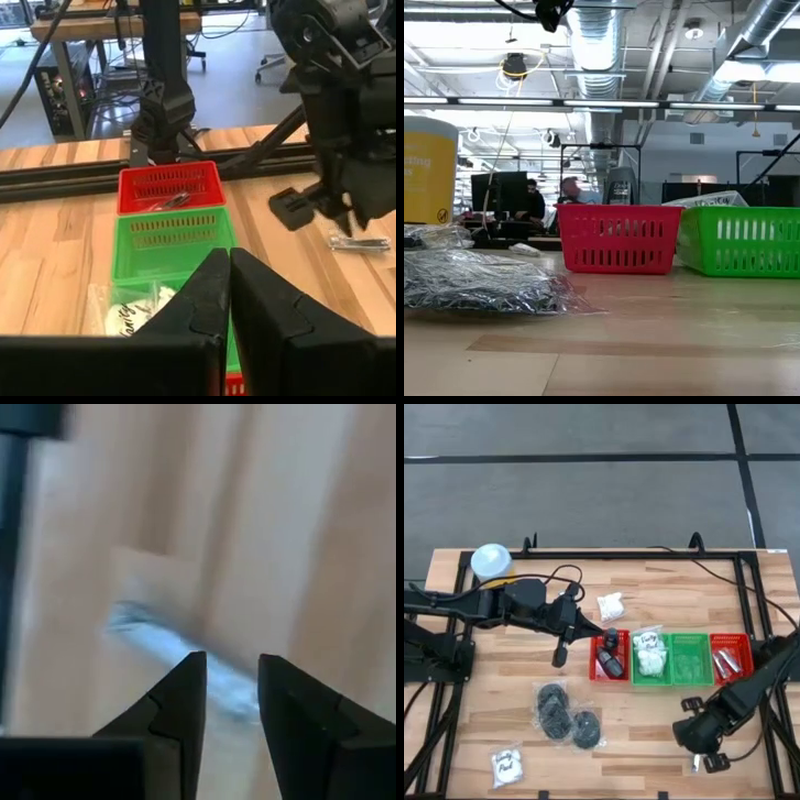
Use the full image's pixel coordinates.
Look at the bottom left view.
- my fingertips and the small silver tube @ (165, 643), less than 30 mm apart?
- no
